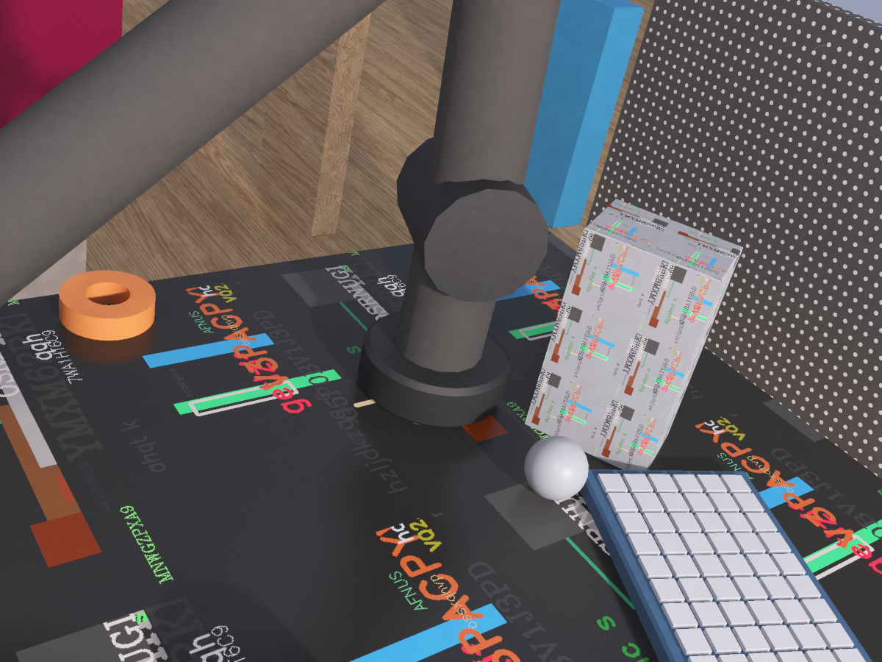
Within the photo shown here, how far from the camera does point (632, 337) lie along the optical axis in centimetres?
66.8

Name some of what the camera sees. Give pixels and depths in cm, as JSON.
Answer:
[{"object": "ball", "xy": [556, 468], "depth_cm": 64.6}]

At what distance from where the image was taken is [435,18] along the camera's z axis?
13.294 feet

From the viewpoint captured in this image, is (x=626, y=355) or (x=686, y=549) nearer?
(x=686, y=549)

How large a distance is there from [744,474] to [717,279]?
6.63 inches

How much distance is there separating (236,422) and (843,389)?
532mm

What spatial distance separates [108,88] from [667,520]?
1.399ft

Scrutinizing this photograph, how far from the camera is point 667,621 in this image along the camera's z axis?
0.579m

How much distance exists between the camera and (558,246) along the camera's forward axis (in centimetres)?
100.6

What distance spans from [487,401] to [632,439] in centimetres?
10.5

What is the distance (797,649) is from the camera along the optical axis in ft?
1.902

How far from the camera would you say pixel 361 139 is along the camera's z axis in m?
2.820

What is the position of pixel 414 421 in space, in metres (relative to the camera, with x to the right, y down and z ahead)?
(-0.019, 0.065, 0.710)

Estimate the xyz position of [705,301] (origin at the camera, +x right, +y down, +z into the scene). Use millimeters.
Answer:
(168, -18, 634)

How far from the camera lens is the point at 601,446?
28.13 inches

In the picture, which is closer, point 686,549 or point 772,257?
point 686,549

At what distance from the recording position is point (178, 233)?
7.107ft

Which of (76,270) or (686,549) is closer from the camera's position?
(686,549)
